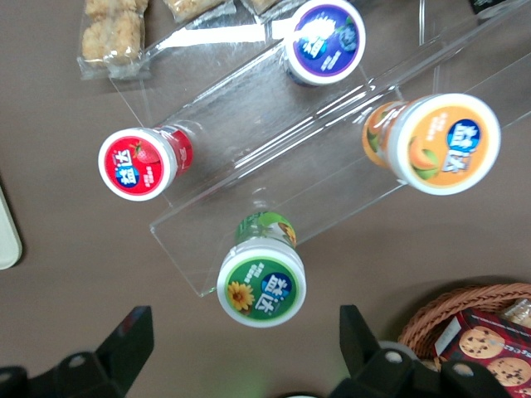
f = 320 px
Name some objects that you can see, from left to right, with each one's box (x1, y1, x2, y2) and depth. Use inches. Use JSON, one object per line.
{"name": "white plastic object", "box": [0, 187, 22, 269], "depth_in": 17.3}
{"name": "plastic wrapped snack", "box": [78, 0, 148, 79], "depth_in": 13.2}
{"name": "white plastic object", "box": [98, 126, 192, 201], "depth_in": 9.4}
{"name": "white plastic object", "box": [217, 238, 306, 328], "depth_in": 7.5}
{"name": "white plastic object", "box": [285, 0, 366, 86], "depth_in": 8.4}
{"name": "brown wicker basket", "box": [398, 283, 531, 359], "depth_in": 15.7}
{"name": "red cookie box", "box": [434, 308, 531, 398], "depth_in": 14.2}

